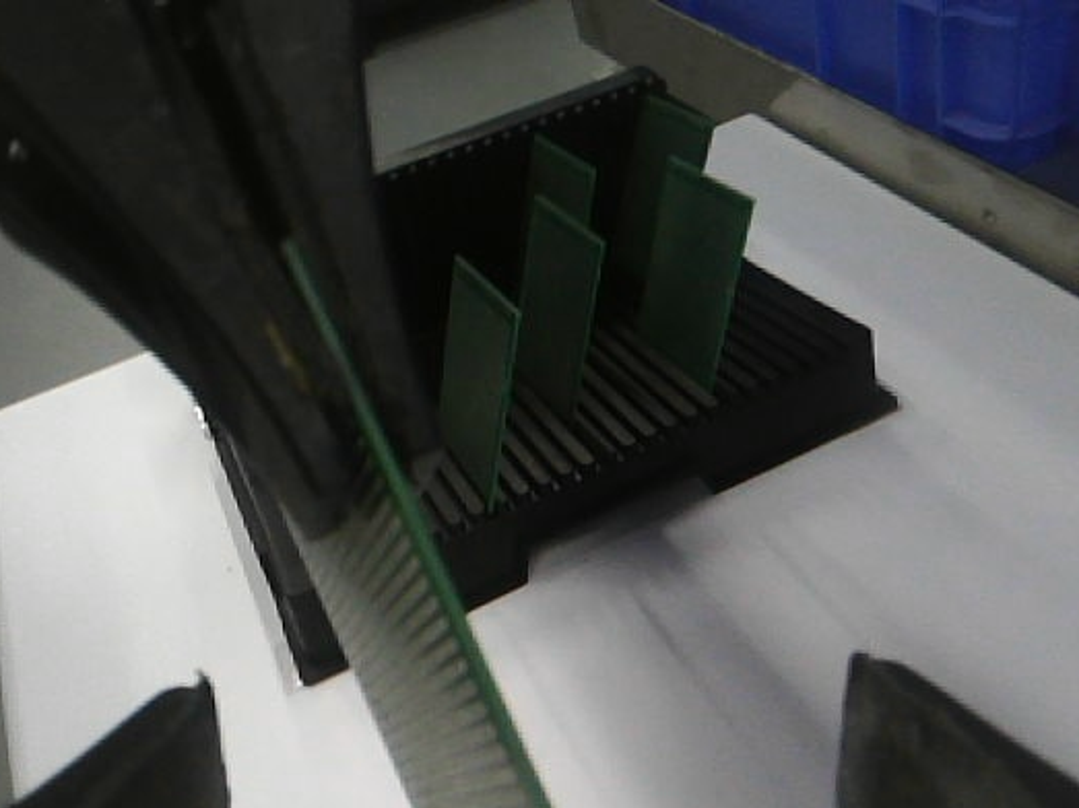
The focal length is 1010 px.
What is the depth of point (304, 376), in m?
0.128
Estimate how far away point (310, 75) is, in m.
0.118
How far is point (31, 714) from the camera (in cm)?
39.0
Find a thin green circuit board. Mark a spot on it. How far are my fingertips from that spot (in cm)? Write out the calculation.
Where the fingertips would meet: pixel (537, 749), depth: about 11.7 cm
Thin green circuit board: pixel (704, 221), depth: about 39.6 cm
Forward = object depth - fingertip depth = 39.6 - 11.7 = 27.9 cm
Right of the fingertips: about 7.2 cm
Down from the fingertips: about -12.9 cm
Distance = sqrt(forward^2 + right^2 + down^2) = sqrt(27.9^2 + 7.2^2 + (-12.9)^2) = 31.6 cm
